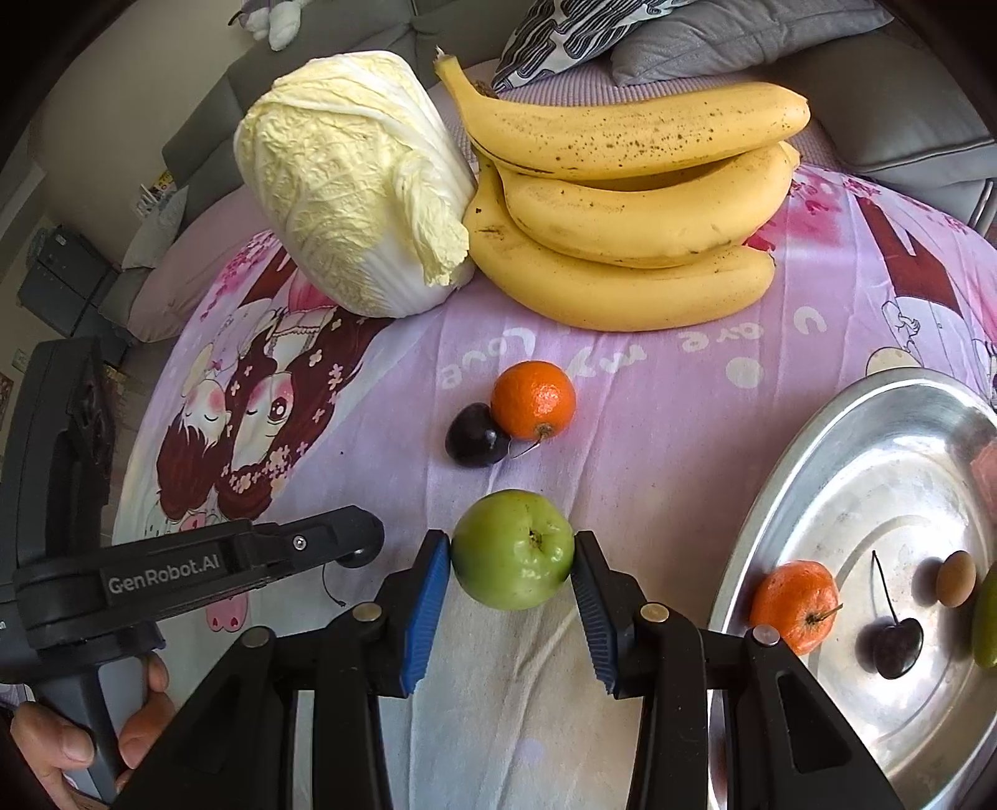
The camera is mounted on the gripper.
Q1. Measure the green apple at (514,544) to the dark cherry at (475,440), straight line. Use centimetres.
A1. About 7.2 cm apart.

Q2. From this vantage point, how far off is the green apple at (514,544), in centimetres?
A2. The camera is 10.6 cm from the green apple at (514,544).

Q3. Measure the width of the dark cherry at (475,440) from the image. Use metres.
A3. It measures about 0.027 m.

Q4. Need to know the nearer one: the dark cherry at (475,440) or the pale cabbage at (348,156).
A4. The pale cabbage, by the look of it.

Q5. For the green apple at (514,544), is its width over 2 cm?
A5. yes

